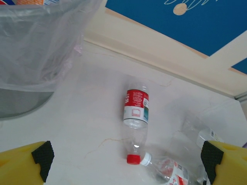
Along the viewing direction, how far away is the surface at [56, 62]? about 206 mm
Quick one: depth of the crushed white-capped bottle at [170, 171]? about 360 mm
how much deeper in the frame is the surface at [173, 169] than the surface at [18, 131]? about 50 mm
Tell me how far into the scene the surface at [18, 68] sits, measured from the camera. about 159 mm
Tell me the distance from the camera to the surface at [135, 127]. about 427 mm
